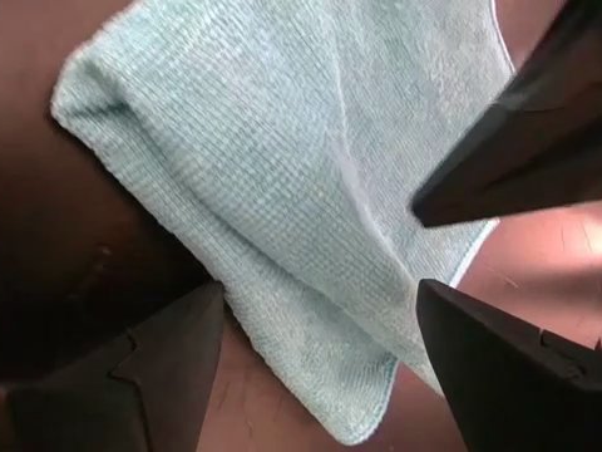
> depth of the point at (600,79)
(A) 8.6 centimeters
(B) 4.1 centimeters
(A)
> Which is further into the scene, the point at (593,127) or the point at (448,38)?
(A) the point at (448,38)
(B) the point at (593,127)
(A)
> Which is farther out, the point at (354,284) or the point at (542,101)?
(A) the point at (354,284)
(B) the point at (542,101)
(A)
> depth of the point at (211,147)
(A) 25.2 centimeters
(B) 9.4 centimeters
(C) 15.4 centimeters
(B)
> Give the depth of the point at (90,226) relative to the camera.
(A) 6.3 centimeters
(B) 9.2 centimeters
(B)
